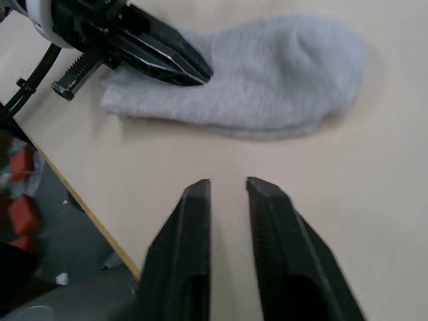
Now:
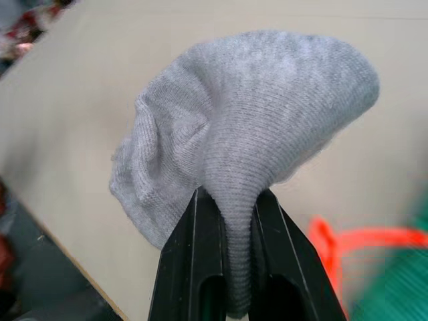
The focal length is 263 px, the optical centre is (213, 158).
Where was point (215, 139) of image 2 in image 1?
moved
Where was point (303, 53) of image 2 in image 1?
moved
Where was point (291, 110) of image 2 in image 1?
moved
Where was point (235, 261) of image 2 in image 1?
moved
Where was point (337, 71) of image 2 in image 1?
moved
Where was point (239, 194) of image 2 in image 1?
moved
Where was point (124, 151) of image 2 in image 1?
moved
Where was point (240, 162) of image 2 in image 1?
moved
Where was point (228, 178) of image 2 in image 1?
moved
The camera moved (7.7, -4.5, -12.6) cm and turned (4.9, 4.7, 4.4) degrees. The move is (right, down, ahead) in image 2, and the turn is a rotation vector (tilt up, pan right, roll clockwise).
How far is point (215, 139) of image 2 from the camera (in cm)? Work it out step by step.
Same point in image 1: it moved, so can't triangulate
Depth by eye ≈ 8.2 cm
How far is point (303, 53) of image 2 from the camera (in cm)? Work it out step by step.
Same point in image 1: it moved, so can't triangulate
Depth by eye ≈ 8.4 cm
